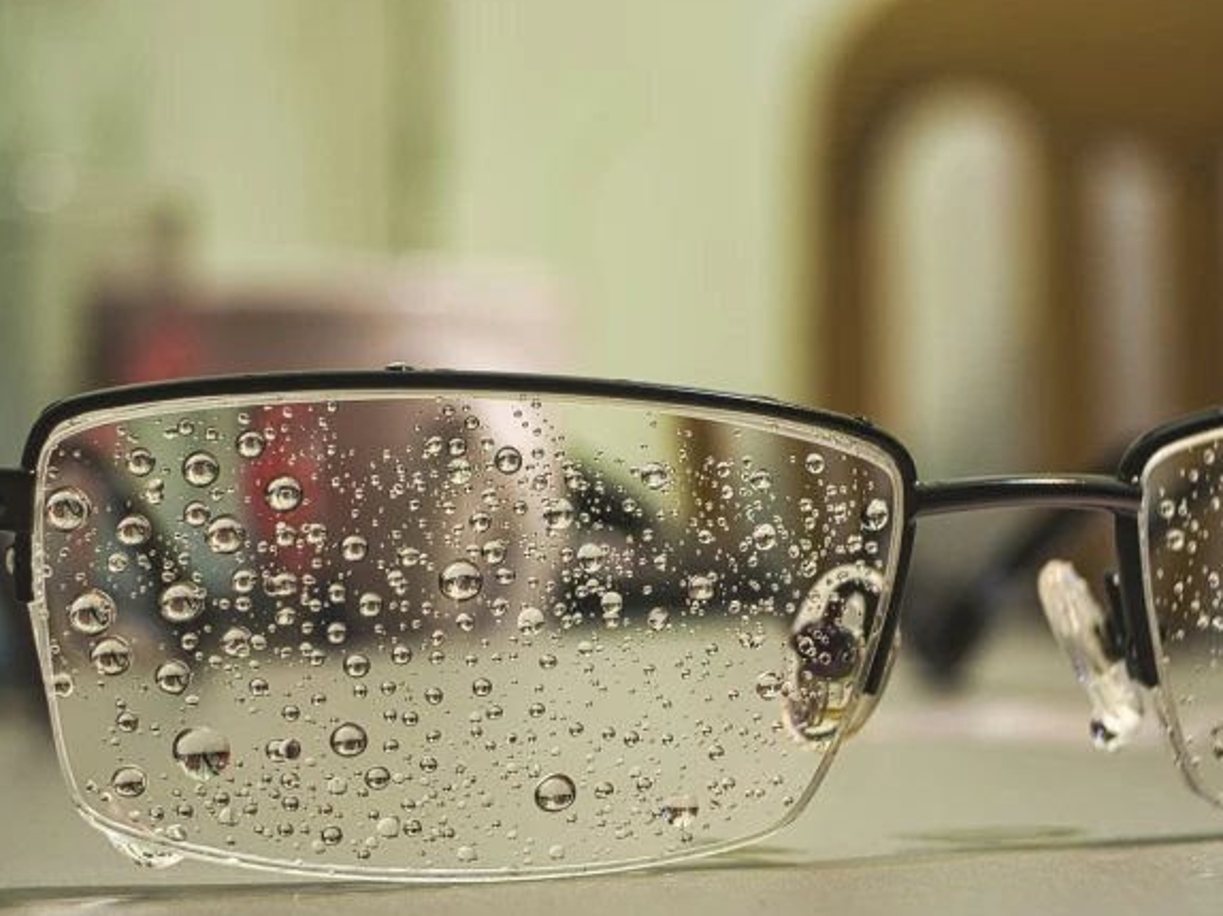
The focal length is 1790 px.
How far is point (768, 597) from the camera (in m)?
0.109
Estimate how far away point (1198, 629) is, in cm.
11.8
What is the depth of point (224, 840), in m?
0.103
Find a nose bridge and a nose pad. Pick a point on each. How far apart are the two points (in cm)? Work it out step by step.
Nose bridge: at (1028, 495), depth ≈ 11.9 cm
Nose pad: at (1091, 655), depth ≈ 11.9 cm
Gap across the image ≈ 1.1 cm
Depth gap = 11.9 - 11.9 = 0.0 cm
Distance = √(gap across the image² + depth gap²) = √(1.1² + 0.0²) = 1.1 cm
